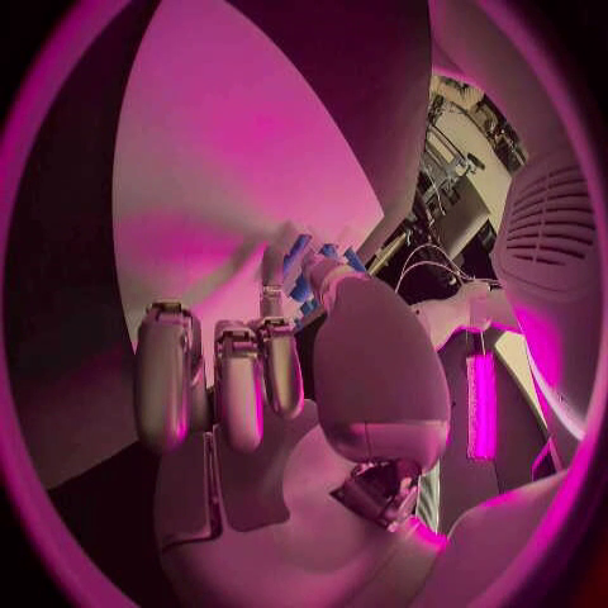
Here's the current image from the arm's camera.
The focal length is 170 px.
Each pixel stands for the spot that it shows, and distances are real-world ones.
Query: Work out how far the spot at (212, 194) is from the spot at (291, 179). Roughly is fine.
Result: Approximately 2 in
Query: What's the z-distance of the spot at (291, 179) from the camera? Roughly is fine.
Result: Approximately 4 in
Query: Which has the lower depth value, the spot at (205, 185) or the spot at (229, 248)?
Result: The spot at (205, 185)
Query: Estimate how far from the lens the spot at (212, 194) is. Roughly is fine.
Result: Approximately 3 in
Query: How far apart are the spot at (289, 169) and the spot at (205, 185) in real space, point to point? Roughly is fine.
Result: Approximately 2 in
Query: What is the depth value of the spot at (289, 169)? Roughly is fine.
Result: Approximately 4 in
